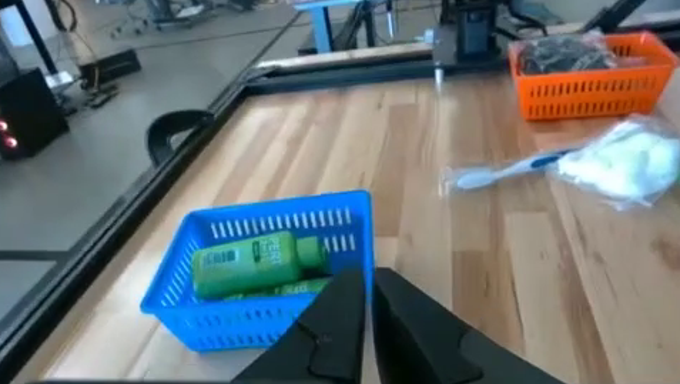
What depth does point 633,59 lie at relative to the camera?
1.765 ft

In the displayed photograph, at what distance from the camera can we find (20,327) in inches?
14.09

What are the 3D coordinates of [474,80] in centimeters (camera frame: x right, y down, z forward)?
(19.2, -15.9, 67.9)

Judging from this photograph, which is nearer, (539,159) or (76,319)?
(76,319)

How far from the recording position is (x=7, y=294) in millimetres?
1854

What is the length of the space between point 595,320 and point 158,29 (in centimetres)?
595.6

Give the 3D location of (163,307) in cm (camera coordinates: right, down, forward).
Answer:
(-11.6, 7.6, 29.5)

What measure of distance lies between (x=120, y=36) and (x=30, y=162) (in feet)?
8.61

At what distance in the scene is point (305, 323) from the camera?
73mm

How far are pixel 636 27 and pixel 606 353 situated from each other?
1.940 ft

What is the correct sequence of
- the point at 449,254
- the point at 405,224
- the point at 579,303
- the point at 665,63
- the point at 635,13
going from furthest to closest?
1. the point at 635,13
2. the point at 665,63
3. the point at 405,224
4. the point at 449,254
5. the point at 579,303

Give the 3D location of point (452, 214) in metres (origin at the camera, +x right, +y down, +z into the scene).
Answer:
(0.101, 0.021, 0.420)

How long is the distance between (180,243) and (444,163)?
0.934ft

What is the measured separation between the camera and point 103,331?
0.36 meters

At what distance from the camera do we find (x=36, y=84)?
3.25 m

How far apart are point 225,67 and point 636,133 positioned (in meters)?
4.04

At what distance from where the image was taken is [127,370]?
0.33 meters

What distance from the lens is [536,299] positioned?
0.32 metres

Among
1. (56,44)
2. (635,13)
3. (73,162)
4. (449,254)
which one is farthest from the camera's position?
(56,44)

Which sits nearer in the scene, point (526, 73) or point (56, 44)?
point (526, 73)

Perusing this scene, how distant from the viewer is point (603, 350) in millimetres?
279

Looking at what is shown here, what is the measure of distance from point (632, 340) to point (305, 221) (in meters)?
0.24

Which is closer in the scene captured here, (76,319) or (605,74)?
(76,319)
